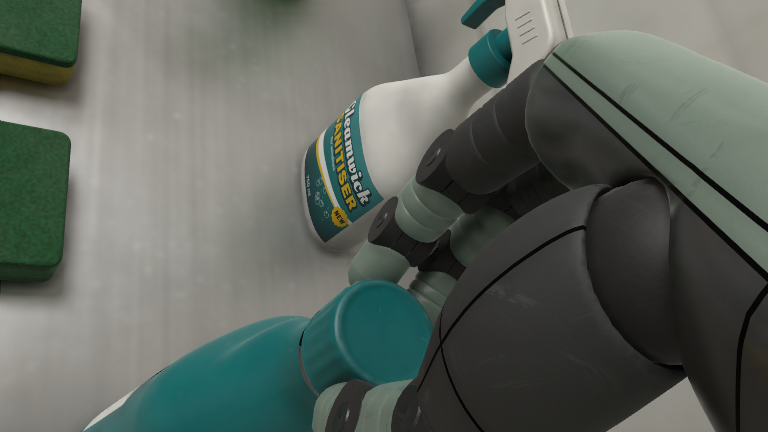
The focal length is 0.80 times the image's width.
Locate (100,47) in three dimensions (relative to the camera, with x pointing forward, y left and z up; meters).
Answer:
(0.484, 0.222, 0.132)

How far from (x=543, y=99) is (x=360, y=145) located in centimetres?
33.8

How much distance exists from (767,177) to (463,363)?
0.053 meters

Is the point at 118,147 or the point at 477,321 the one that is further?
the point at 118,147

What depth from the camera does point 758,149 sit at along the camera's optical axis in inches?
3.06

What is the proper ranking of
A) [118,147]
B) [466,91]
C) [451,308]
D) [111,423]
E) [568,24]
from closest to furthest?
[451,308], [111,423], [568,24], [466,91], [118,147]

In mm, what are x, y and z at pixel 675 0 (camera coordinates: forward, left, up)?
(461, -218, 161)

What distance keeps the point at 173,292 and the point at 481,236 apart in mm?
296

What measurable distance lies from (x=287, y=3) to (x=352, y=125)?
0.221 meters

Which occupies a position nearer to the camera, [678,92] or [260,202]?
[678,92]

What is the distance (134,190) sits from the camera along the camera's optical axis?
45.2 centimetres

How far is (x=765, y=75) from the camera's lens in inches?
15.83

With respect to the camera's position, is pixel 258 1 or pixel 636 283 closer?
pixel 636 283

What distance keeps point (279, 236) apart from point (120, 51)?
0.194 meters

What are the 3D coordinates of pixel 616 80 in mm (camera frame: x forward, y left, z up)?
(112, -42, 25)

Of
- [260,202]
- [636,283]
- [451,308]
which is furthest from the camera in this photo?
[260,202]

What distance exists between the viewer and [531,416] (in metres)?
0.099

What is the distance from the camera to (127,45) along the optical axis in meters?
0.498

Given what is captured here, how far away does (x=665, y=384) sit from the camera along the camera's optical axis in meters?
0.092

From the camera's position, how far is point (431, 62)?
0.697 meters

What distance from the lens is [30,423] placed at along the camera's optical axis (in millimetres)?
358

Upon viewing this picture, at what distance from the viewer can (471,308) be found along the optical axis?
10.3 cm

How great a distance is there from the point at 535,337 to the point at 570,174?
0.044 meters
